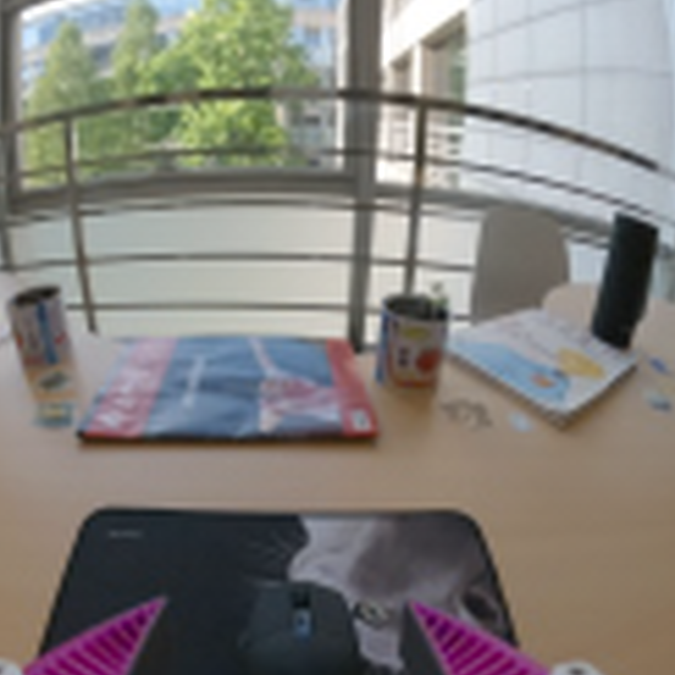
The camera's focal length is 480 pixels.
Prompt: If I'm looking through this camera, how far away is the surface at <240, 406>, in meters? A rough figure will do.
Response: 0.46 m.

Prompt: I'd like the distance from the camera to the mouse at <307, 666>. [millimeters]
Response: 190 mm.

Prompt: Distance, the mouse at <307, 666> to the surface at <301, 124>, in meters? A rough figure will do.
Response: 1.74 m.

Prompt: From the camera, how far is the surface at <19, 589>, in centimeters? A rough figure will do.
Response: 24 cm.

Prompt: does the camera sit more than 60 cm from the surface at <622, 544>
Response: No.

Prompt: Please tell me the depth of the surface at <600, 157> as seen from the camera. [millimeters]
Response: 1751 mm.

